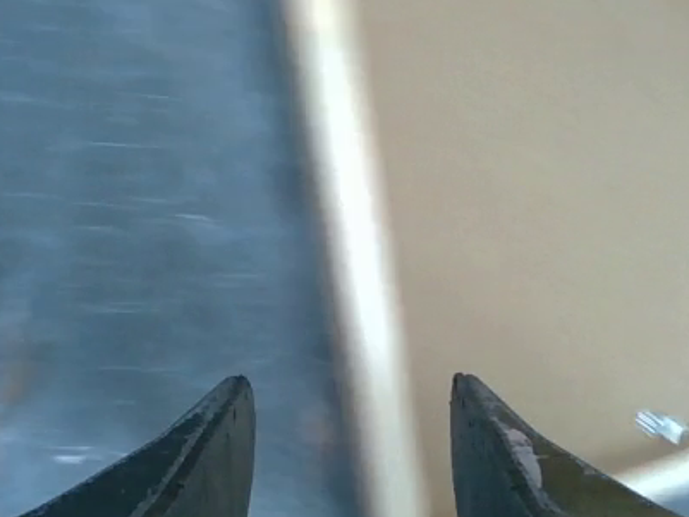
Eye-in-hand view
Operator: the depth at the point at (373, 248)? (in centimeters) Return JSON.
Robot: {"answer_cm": 24.9}
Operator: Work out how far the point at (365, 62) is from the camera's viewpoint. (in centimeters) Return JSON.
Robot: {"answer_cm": 24.0}
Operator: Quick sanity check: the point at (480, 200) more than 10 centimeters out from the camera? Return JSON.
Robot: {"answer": true}
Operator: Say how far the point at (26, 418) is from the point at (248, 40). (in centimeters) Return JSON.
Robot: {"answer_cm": 13.3}
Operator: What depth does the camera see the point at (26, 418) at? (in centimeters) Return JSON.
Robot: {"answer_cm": 22.6}
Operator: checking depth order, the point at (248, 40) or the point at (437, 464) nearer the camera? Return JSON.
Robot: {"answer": "point at (248, 40)"}
